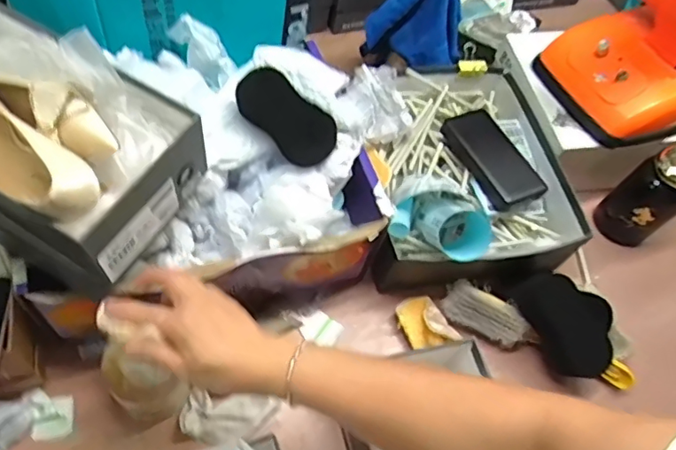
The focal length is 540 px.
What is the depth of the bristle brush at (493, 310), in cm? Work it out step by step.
Opposite edges: (446, 293), (536, 341)
Physical span across the line of sight ≈ 12.9 cm
Span in the image = √((536 − 446)² + (341 − 293)²) = 102 px
Distance from the camera = focal length × physical span / span in the image = 540 × 12.9 / 102 = 68.3 cm
